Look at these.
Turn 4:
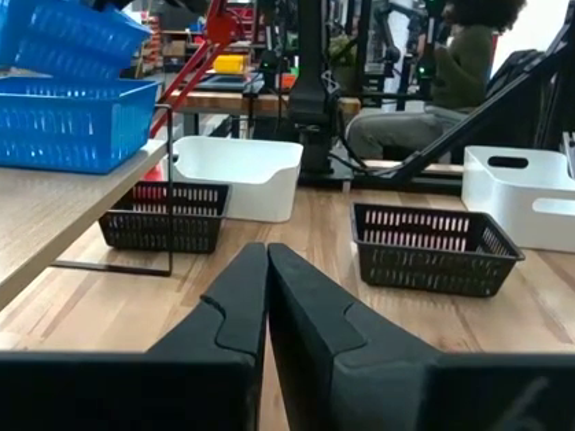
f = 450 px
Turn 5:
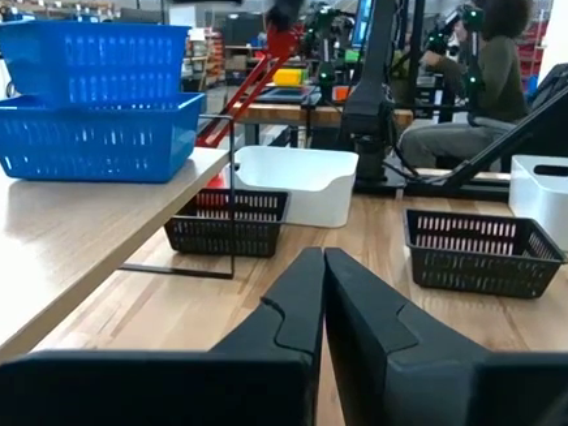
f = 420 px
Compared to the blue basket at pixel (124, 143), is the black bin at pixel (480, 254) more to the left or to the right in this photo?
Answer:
Right.
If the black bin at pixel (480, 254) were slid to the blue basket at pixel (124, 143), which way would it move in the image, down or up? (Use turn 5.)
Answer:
Up.
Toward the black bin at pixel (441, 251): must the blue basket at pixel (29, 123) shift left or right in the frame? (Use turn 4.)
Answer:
Right.
